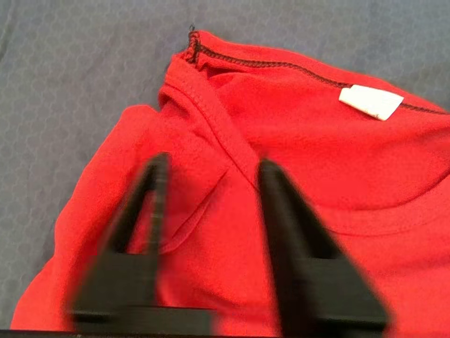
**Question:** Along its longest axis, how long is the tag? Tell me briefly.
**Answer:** Best guess, 3.0 cm.

